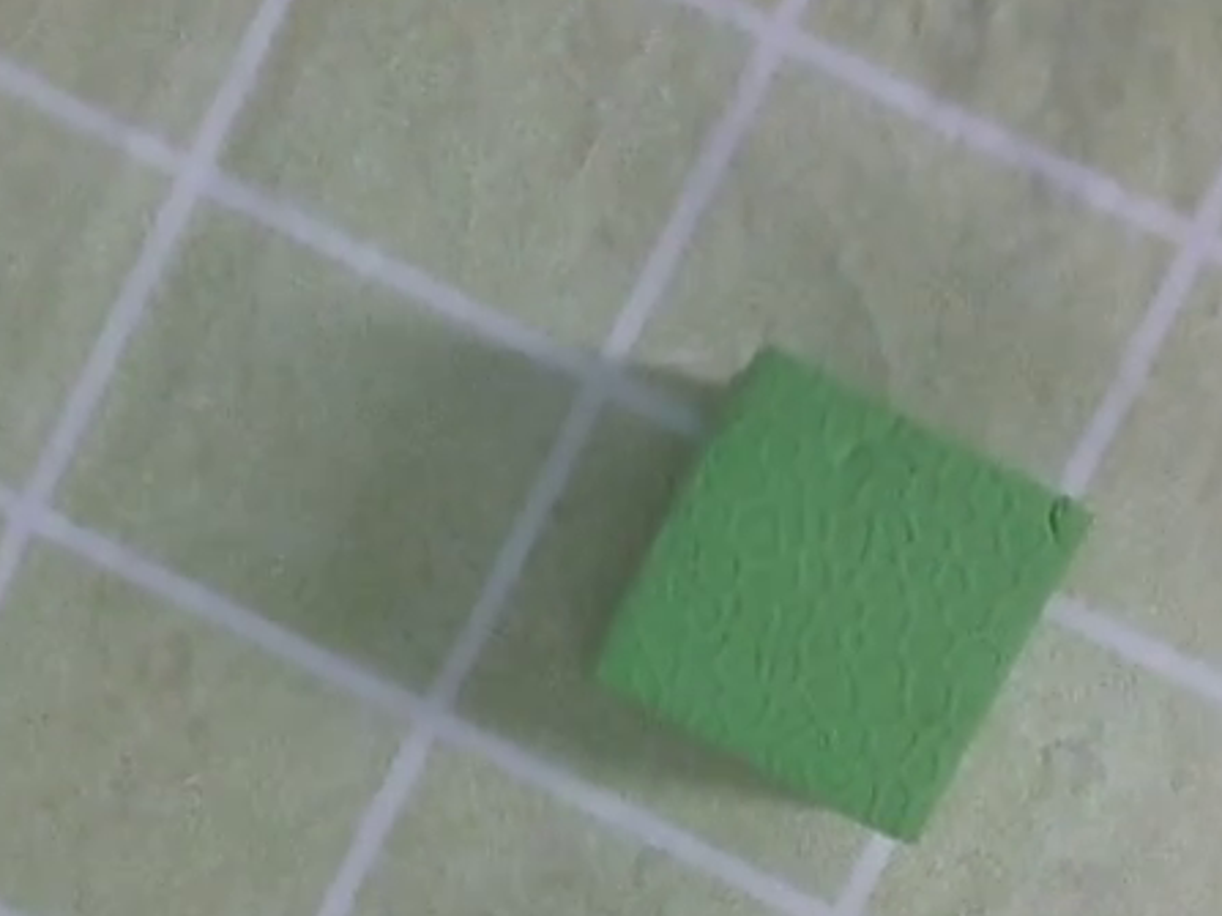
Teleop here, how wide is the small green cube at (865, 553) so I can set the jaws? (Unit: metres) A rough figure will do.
0.03 metres.

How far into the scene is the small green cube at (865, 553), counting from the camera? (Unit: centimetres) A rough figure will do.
23 centimetres.

